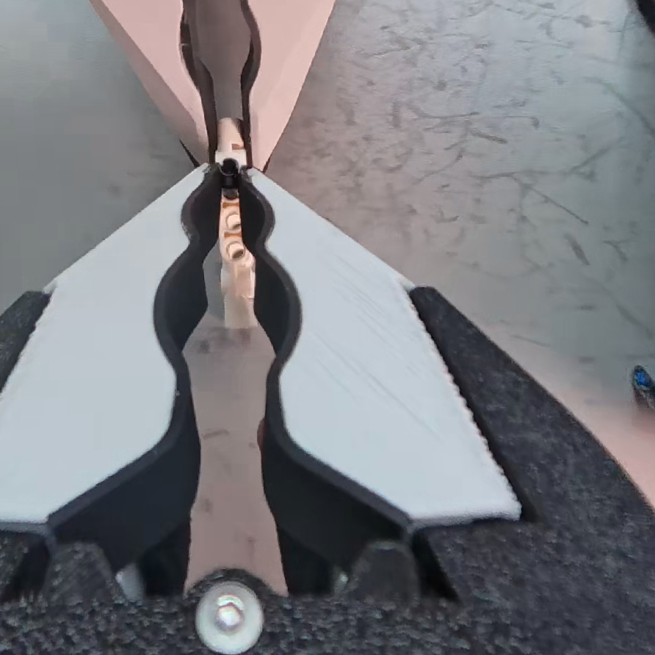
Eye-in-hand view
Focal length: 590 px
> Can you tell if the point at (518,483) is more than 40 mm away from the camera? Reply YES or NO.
YES
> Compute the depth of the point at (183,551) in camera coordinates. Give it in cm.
Looks like 17.3 cm.
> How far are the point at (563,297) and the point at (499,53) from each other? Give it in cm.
Close to 7.6 cm.
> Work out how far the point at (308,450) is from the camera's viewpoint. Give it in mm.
Depth: 74 mm.
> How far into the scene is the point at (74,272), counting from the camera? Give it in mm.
94 mm or so.
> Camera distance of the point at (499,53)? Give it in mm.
Around 181 mm.
